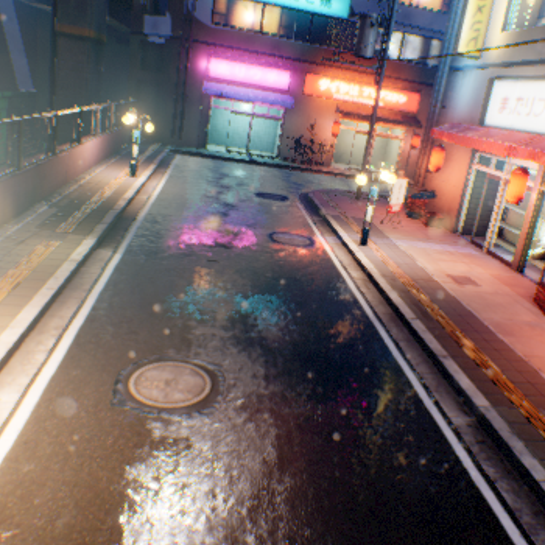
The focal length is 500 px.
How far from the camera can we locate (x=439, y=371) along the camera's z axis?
8.05 meters

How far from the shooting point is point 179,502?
5096 mm

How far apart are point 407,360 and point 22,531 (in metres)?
5.77

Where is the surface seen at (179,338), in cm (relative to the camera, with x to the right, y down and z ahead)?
(-141, 98, 805)

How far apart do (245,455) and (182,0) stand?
2617cm

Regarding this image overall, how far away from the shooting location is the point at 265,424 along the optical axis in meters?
6.35

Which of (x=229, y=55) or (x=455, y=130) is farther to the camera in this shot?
(x=229, y=55)

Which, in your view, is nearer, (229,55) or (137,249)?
(137,249)

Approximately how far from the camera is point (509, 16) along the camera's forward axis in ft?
48.1

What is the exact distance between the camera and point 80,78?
22563 millimetres

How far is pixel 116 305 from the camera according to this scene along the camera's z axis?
881 centimetres

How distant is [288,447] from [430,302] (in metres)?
5.60

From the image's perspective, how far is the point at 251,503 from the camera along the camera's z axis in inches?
204

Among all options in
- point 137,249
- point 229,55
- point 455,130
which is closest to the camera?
point 137,249

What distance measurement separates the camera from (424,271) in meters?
12.4

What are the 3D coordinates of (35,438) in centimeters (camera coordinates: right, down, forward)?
(-248, 170, 567)

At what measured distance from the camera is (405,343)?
892 centimetres

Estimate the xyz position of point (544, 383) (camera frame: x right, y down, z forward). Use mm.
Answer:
(4304, 1726, 7768)

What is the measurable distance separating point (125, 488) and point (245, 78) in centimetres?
2577

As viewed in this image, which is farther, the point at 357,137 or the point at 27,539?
the point at 357,137

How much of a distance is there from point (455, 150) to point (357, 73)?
503 inches

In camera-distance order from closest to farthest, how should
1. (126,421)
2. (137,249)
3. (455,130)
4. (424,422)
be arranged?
(126,421), (424,422), (137,249), (455,130)

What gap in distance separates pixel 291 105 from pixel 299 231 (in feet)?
48.4
